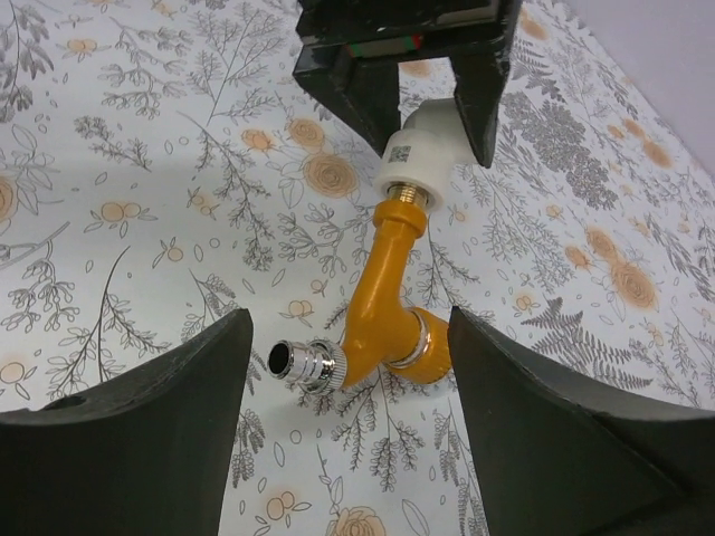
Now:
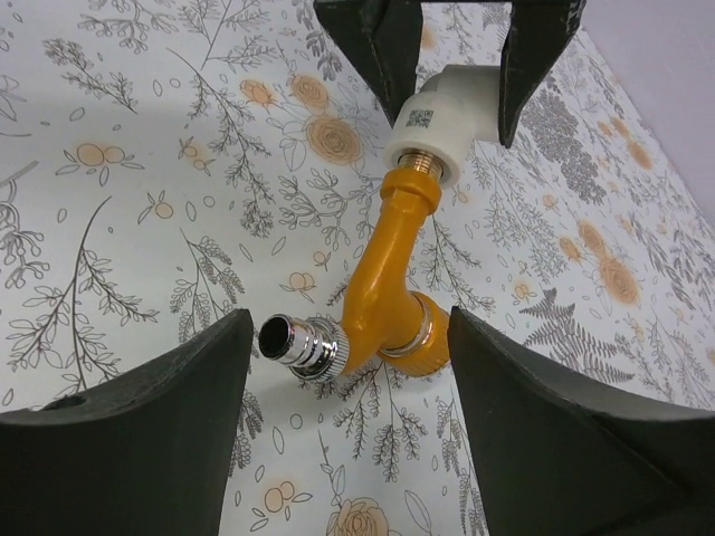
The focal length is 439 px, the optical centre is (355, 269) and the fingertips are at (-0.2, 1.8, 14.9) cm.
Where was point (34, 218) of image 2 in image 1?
[66, 270]
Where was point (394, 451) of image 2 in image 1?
[391, 463]
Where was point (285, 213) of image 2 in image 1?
[284, 247]
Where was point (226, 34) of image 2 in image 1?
[228, 91]
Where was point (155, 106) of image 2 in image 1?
[167, 163]
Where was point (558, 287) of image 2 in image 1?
[563, 296]
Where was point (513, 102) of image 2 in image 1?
[477, 132]
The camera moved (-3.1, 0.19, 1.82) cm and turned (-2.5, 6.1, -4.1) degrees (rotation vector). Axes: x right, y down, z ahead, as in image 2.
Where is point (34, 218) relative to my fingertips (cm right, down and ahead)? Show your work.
Same point in image 1: (66, 270)
Lens distortion: small
With the camera's turn undone = (66, 270) rotated by (2.5, -6.1, 4.1) degrees = (-6, 226)
Shift in x = -6 - 34 = -40 px
Pixels from centre = -6 - 355 = -361 px
Depth = (focal length * move right - pixels from centre * move ahead) / shift = (439 * (-3.1) - (-361) * 1.82) / (-40) = (-1360.9 - (-657.02)) / (-40) = -703.88 / (-40) = 17.6 cm
Right of the camera ≈ -13.1 cm
Down from the camera ≈ -2.1 cm
From the fingertips = (right, down, depth) - fingertips = (-13.1, -2.1, 17.6) - (-0.2, 1.8, 14.9) = (-12.9, -3.9, 2.7) cm
Between the fingers? no
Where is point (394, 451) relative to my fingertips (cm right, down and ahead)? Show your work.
Same point in image 1: (391, 463)
Lens distortion: small
With the camera's turn undone = (391, 463) rotated by (2.5, -6.1, 4.1) degrees = (331, 441)
Shift in x = 331 - 394 = -63 px
Pixels from centre = 331 - 355 = -24 px
Depth = (focal length * move right - pixels from centre * move ahead) / shift = (439 * (-3.1) - (-24) * 1.82) / (-63) = (-1360.9 - (-43.68)) / (-63) = -1317.22 / (-63) = 20.9 cm
Right of the camera = (x - centre x) * depth / focal length = (394 - 355) * 20.9 / 439 = 1.9 cm
Down from the camera = (y - centre y) * depth / focal length = (451 - 269) * 20.9 / 439 = 8.7 cm
From the fingertips = (right, down, depth) - fingertips = (1.9, 8.7, 20.9) - (-0.2, 1.8, 14.9) = (2.1, 6.9, 6.0) cm
Between the fingers? no
